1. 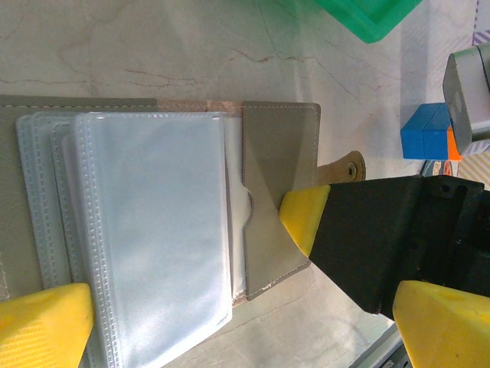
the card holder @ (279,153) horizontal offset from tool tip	21 millimeters to the right
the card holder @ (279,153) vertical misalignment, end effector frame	15 millimeters up
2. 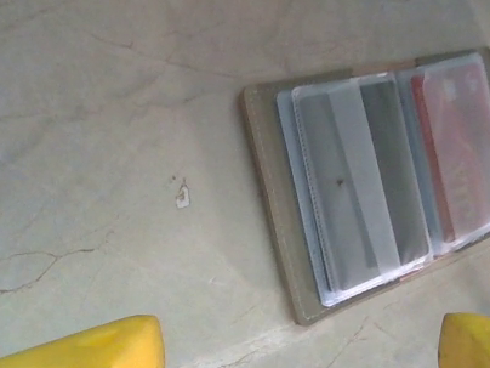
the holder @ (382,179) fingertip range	137 millimeters
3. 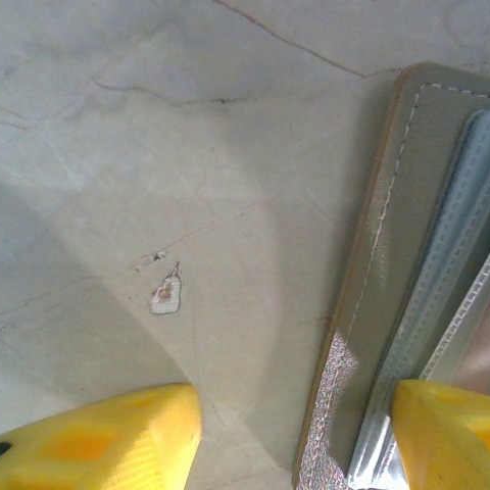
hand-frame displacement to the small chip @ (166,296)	25 millimeters to the left, 29 millimeters up and 2 millimeters back
